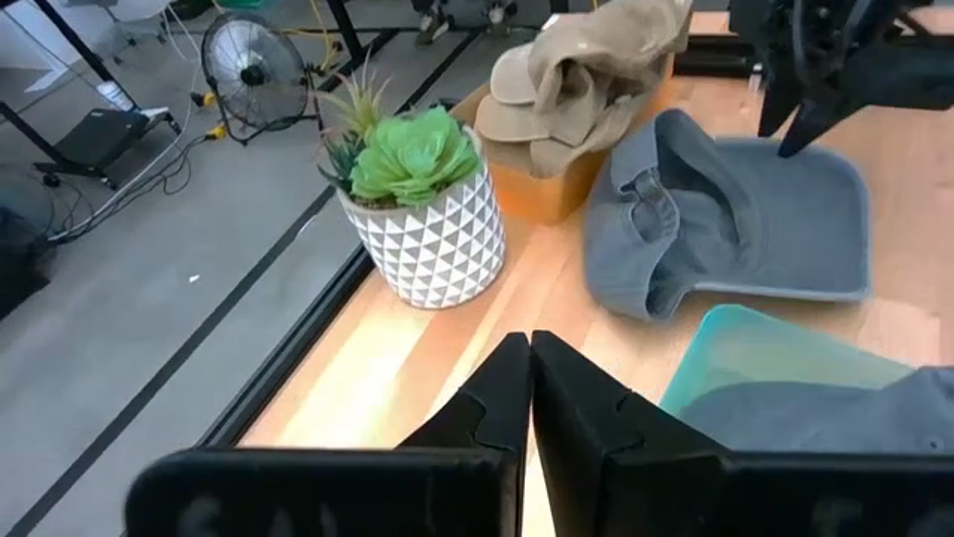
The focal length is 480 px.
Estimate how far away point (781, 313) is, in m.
0.38
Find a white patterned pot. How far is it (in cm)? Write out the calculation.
Position in the image: (425, 245)
Endpoints: (368, 253), (503, 224)
Size in the image = sqrt((503 - 368)^2 + (253 - 224)^2) = 138 px
Physical size ≈ 12.7 cm
Distance = focal length * physical size / size in the image = 480 * 12.7 / 138 = 44.2 cm
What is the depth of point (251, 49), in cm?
237.1
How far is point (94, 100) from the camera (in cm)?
315.8
